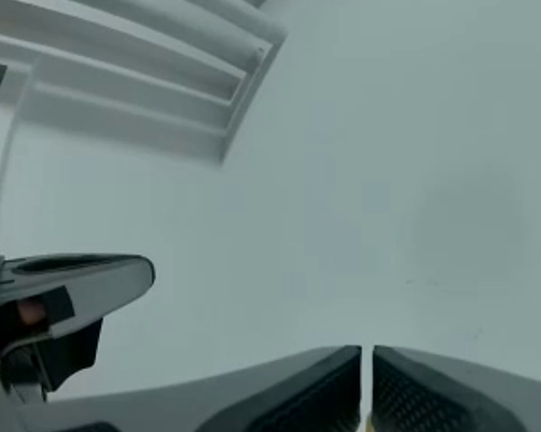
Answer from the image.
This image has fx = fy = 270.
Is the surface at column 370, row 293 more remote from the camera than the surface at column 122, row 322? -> No
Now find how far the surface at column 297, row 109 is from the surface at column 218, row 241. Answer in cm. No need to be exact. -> approx 60 cm
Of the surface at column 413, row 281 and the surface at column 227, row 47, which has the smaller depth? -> The surface at column 413, row 281 is in front.
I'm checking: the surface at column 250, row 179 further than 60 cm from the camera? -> Yes
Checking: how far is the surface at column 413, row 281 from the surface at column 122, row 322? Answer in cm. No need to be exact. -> They're about 98 cm apart.
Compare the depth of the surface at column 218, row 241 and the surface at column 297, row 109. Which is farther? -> The surface at column 218, row 241, it's more distant.
